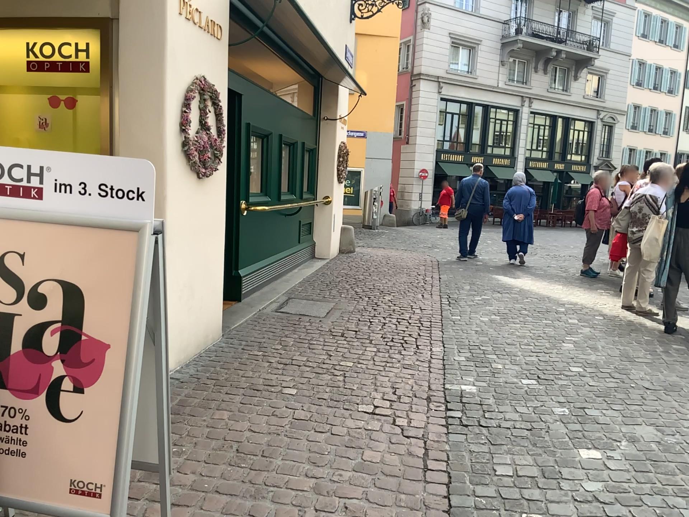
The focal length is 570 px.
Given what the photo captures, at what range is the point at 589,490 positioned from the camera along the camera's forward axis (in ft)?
8.30

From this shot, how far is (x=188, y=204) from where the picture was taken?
3.73 metres

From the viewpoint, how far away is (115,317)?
1.68 m

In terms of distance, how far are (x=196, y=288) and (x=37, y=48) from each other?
69.2 inches

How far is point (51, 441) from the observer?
1700 millimetres

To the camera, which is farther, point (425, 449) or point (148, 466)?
point (425, 449)

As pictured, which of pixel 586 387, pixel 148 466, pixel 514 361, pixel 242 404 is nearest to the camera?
pixel 148 466

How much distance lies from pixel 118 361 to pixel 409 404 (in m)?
2.19

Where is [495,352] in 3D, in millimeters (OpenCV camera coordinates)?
(1244, 747, 4562)

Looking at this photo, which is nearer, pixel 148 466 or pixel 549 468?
pixel 148 466

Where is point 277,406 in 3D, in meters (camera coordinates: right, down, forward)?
(-0.36, 0.85, 3.31)

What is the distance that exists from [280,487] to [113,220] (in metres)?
1.39

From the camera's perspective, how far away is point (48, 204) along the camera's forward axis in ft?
5.74

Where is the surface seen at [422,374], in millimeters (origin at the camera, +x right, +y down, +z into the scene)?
(588, 811, 4027)

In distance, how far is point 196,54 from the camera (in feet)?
12.1

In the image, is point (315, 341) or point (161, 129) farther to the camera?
point (315, 341)

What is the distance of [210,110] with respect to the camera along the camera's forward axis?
3887mm

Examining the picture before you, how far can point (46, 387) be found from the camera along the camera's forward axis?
1.71 m

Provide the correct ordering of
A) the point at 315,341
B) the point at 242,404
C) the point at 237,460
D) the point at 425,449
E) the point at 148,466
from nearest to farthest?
the point at 148,466 < the point at 237,460 < the point at 425,449 < the point at 242,404 < the point at 315,341

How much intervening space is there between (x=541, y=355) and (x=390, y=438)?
6.55ft

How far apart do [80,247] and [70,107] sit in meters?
2.47

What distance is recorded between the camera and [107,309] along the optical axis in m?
1.68

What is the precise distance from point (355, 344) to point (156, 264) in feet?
10.0
